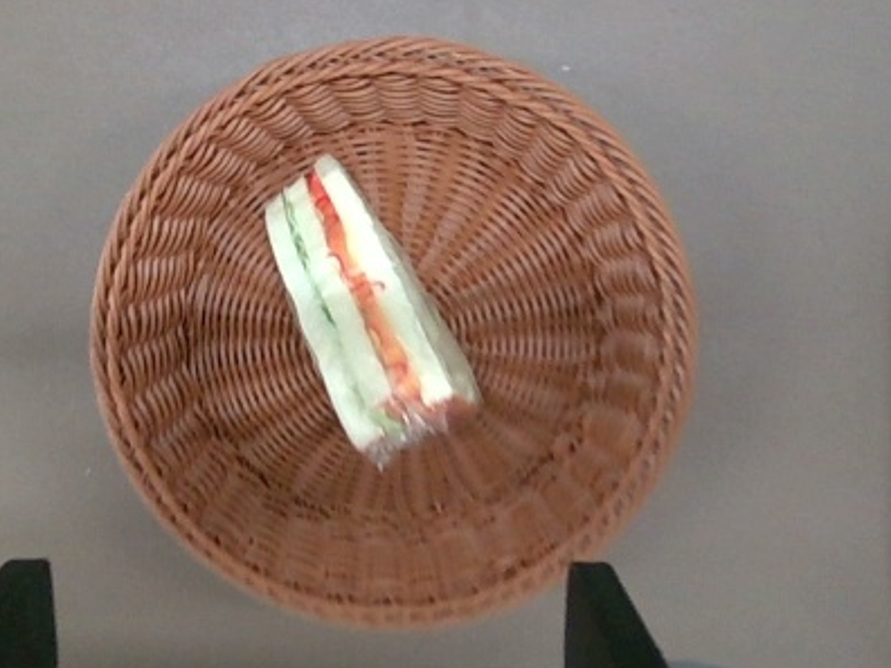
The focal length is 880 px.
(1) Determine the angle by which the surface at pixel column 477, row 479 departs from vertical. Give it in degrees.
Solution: 84
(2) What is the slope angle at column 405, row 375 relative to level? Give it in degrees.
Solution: 33
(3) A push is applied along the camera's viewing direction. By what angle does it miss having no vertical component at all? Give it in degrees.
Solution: 78
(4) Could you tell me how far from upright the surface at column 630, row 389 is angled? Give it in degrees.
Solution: 29
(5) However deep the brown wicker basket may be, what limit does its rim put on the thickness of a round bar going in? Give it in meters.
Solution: 0.27
